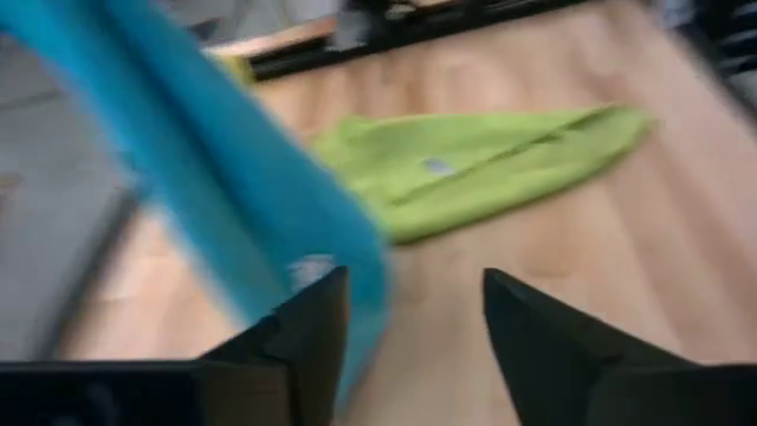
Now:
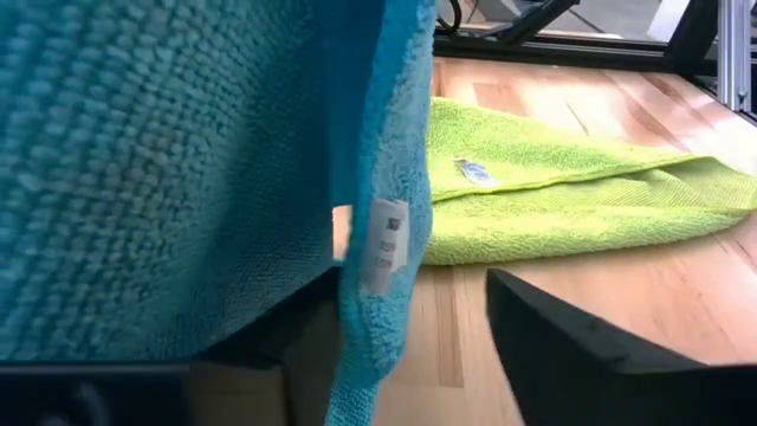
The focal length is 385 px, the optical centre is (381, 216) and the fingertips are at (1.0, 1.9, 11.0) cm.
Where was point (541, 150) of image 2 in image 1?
[482, 136]
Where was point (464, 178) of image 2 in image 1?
[428, 173]
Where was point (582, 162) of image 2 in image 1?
[512, 138]
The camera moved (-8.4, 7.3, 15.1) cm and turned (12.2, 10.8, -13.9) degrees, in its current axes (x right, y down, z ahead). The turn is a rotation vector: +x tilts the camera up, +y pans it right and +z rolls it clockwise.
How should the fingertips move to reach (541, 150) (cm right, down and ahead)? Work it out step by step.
Same point in image 1: (482, 136)
Lens distortion: small
Without the rotation = (482, 136) rotated by (-12.2, -10.8, 13.9) degrees = (412, 236)
Disparity in x = 412 - 541 = -129 px
Pixels from centre = 412 - 381 = 31 px
Depth = (focal length * move right - pixels from centre * move ahead) / disparity = (385 * (-8.4) - 31 * 15.1) / (-129) = (-3234 - 468.1) / (-129) = -3702.1 / (-129) = 28.7 cm
Right of the camera = (x - centre x) * depth / focal length = (541 - 381) * 28.7 / 385 = 11.9 cm
Down from the camera = (y - centre y) * depth / focal length = (150 - 216) * 28.7 / 385 = -4.9 cm
From the fingertips = (right, down, depth) - fingertips = (11.9, -4.9, 28.7) - (1.0, 1.9, 11.0) = (10.9, -6.8, 17.7) cm
Would closing now pinch that exact spot? no
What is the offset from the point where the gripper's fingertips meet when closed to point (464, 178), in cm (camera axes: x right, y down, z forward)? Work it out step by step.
Same point in image 1: (428, 173)
Lens distortion: small
Without the rotation = (428, 173) rotated by (-12.2, -10.8, 13.9) degrees = (355, 258)
Disparity in x = 355 - 464 = -109 px
Pixels from centre = 355 - 381 = -26 px
Depth = (focal length * move right - pixels from centre * move ahead) / disparity = (385 * (-8.4) - (-26) * 15.1) / (-109) = (-3234 - (-392.6)) / (-109) = -2841.4 / (-109) = 26.1 cm
Right of the camera = (x - centre x) * depth / focal length = (464 - 381) * 26.1 / 385 = 5.6 cm
Down from the camera = (y - centre y) * depth / focal length = (178 - 216) * 26.1 / 385 = -2.6 cm
From the fingertips = (right, down, depth) - fingertips = (5.6, -2.6, 26.1) - (1.0, 1.9, 11.0) = (4.6, -4.5, 15.1) cm
Would closing now pinch that exact spot? no
